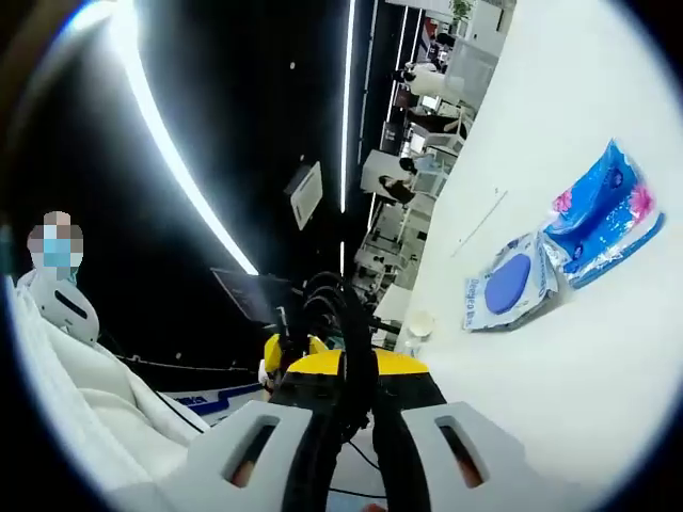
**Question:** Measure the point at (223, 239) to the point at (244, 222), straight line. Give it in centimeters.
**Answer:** Approximately 64cm

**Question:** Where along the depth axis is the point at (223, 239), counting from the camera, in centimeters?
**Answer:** Approximately 214cm

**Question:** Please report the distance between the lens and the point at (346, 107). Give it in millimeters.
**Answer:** Approximately 3690mm

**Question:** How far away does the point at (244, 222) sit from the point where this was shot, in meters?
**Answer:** Approximately 2.73m

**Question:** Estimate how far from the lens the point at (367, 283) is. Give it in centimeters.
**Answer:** Approximately 576cm

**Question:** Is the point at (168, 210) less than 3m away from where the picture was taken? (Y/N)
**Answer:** Y

